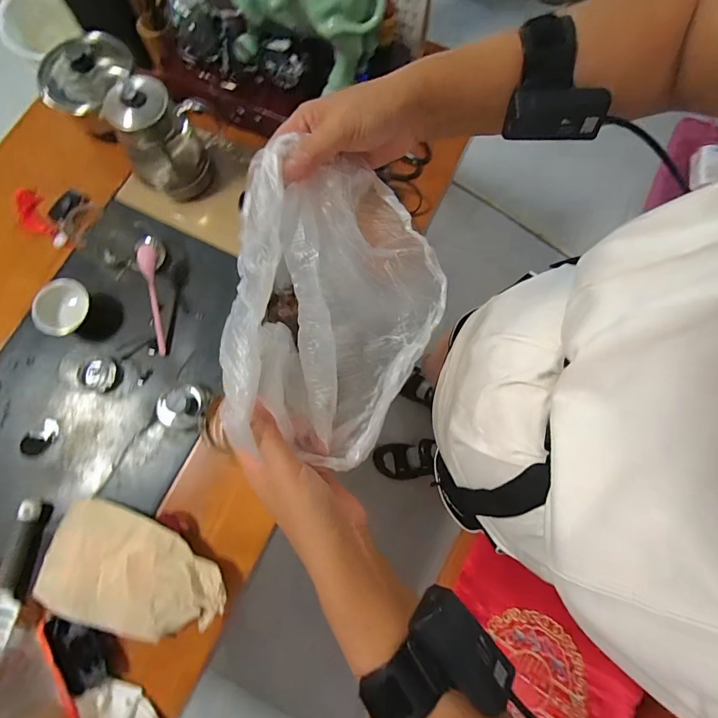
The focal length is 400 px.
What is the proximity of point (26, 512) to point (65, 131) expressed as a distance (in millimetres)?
679

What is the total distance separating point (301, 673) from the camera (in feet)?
3.947

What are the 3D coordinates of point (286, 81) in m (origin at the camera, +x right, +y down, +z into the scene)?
(-0.121, -0.462, 0.662)

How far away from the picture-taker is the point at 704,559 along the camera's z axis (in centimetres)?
18.6

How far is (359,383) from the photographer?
0.362m

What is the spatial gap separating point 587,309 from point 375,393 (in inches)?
7.02

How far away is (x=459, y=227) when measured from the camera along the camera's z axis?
162.9 centimetres

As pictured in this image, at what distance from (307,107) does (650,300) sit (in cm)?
27.8

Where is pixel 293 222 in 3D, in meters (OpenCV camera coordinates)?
(-0.052, -0.108, 0.314)

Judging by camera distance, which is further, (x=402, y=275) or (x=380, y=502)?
(x=380, y=502)

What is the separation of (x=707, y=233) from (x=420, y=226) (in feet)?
1.808

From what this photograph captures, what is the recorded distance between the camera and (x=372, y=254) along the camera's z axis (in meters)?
0.333

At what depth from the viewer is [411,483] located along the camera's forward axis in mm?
1270

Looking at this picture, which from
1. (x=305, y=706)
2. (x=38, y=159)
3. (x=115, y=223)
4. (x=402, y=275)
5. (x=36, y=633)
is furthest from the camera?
(x=305, y=706)

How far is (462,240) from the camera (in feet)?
5.416

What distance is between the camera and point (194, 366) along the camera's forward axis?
655 mm

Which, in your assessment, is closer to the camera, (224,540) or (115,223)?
(224,540)

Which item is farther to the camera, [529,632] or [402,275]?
[529,632]

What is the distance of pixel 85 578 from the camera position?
56.2cm

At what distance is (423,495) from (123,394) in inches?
35.89

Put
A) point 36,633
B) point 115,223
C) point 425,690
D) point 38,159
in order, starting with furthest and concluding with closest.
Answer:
point 38,159
point 115,223
point 36,633
point 425,690

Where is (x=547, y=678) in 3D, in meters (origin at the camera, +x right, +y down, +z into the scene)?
(0.368, 0.625, 0.779)

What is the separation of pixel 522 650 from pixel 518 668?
3.1 centimetres
